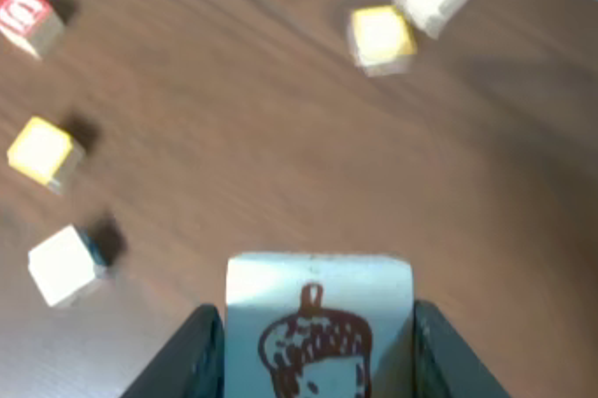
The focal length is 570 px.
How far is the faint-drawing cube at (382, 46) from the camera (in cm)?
40.2
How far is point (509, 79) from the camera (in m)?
0.414
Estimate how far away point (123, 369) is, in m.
0.346
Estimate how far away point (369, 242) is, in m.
0.375
